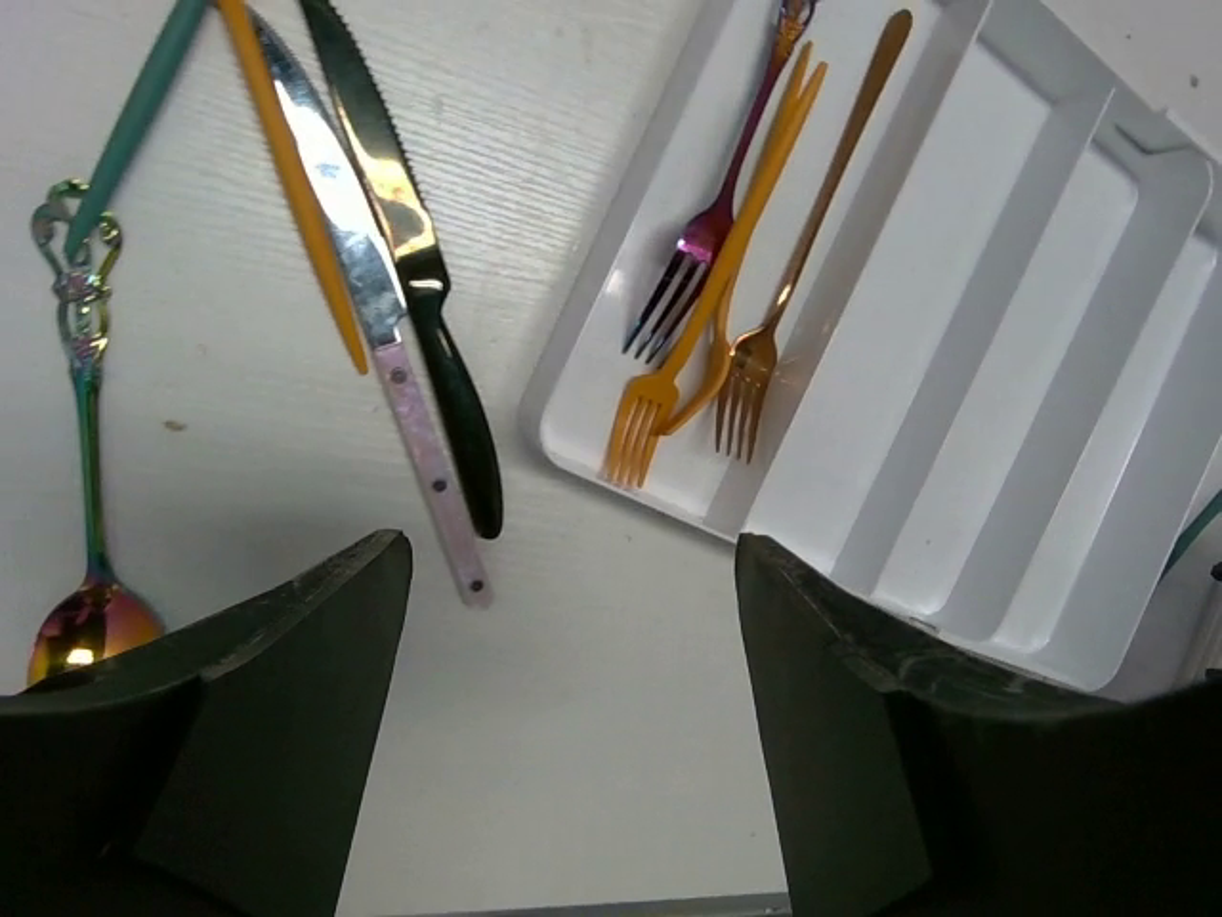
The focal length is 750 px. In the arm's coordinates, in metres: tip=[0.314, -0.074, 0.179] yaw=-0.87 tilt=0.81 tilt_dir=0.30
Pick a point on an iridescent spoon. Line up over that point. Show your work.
Iridescent spoon: pixel (104, 619)
Where the gripper would land: (435, 449)
Offset right in the picture ≈ -0.119 m
Offset up in the picture ≈ -0.054 m
Picture right, in the arm's axes = (cos(yaw), sin(yaw)) = (cos(-0.87), sin(-0.87)) = (0.645, -0.764)
Picture up, in the arm's axes = (-sin(yaw), cos(yaw)) = (0.764, 0.645)
Move = offset right × picture right + offset up × picture up = -0.119 × (0.645, -0.764) + (-0.054) × (0.764, 0.645) = (-0.118, 0.056) m
New position = tip + move = (0.314, -0.074) + (-0.118, 0.056) = (0.196, -0.018) m
Length of the move = √((-0.118)² + 0.056²) = 0.131 m
Lined up already (within 0.02 m)? 0.131 ≥ 0.02, so no
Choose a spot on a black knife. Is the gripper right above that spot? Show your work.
Black knife: pixel (371, 134)
Where the gripper would land: (435, 449)
Offset right in the picture ≈ -0.019 m
Offset up in the picture ≈ 0.117 m
Picture right, in the arm's axes = (cos(yaw), sin(yaw)) = (cos(-0.87), sin(-0.87)) = (0.645, -0.764)
Picture up, in the arm's axes = (-sin(yaw), cos(yaw)) = (0.764, 0.645)
Move = offset right × picture right + offset up × picture up = -0.019 × (0.645, -0.764) + 0.117 × (0.764, 0.645) = (0.077, 0.090) m
New position = tip + move = (0.314, -0.074) + (0.077, 0.090) = (0.391, 0.016) m
Length of the move = √(0.077² + 0.090²) = 0.118 m
Lined up (within 0.02 m)? 0.118 ≥ 0.02, so no
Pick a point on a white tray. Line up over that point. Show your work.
White tray: pixel (990, 430)
Where the gripper would land: (435, 449)
Offset right in the picture ≈ 0.291 m
Offset up in the picture ≈ -0.004 m
Picture right, in the arm's axes = (cos(yaw), sin(yaw)) = (cos(-0.87), sin(-0.87)) = (0.645, -0.764)
Picture up, in the arm's axes = (-sin(yaw), cos(yaw)) = (0.764, 0.645)
Move = offset right × picture right + offset up × picture up = 0.291 × (0.645, -0.764) + (-0.004) × (0.764, 0.645) = (0.185, -0.225) m
New position = tip + move = (0.314, -0.074) + (0.185, -0.225) = (0.499, -0.299) m
Length of the move = √(0.185² + (-0.225)²) = 0.291 m
Lined up already (within 0.02 m)? 0.291 ≥ 0.02, so no
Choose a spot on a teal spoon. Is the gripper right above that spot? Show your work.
Teal spoon: pixel (155, 81)
Where the gripper would land: (435, 449)
Offset right in the picture ≈ -0.087 m
Offset up in the picture ≈ 0.127 m
Picture right, in the arm's axes = (cos(yaw), sin(yaw)) = (cos(-0.87), sin(-0.87)) = (0.645, -0.764)
Picture up, in the arm's axes = (-sin(yaw), cos(yaw)) = (0.764, 0.645)
Move = offset right × picture right + offset up × picture up = -0.087 × (0.645, -0.764) + 0.127 × (0.764, 0.645) = (0.041, 0.148) m
New position = tip + move = (0.314, -0.074) + (0.041, 0.148) = (0.355, 0.074) m
Length of the move = √(0.041² + 0.148²) = 0.154 m
Lined up (within 0.02 m)? 0.154 ≥ 0.02, so no
